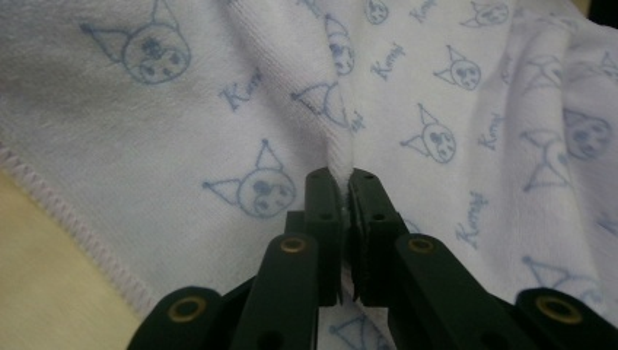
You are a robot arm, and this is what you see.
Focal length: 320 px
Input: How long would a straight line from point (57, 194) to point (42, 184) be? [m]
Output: Estimated: 0.005 meters.
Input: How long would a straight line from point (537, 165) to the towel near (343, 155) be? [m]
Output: Estimated: 0.124 meters.
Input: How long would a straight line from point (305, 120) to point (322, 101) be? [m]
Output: Estimated: 0.009 meters.
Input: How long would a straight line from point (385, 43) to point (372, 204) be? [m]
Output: Estimated: 0.134 meters.
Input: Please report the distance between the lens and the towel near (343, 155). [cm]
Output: I'd estimate 10.8 centimeters.
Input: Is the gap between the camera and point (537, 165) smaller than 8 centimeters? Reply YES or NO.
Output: NO
